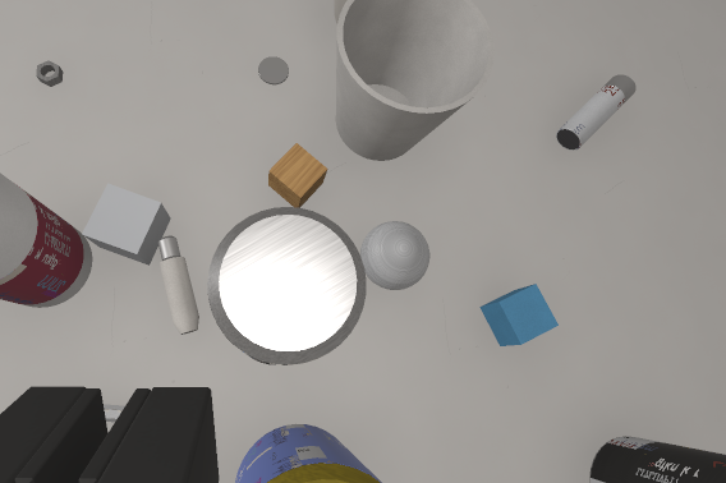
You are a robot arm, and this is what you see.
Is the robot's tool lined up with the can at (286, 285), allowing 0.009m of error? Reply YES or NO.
NO.
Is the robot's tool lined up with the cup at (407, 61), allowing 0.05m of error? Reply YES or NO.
NO.
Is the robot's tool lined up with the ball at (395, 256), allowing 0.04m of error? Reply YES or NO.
NO.
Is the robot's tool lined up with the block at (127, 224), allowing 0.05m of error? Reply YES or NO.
NO.
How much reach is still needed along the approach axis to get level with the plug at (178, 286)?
Still 18.5cm.
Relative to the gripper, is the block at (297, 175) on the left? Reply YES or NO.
NO.
